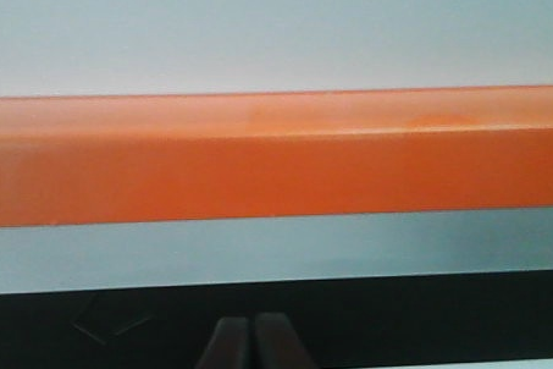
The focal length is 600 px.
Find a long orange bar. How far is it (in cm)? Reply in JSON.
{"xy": [265, 158], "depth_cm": 13.8}
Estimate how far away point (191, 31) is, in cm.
14.6
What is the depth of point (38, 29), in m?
0.144
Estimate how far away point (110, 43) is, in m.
0.147
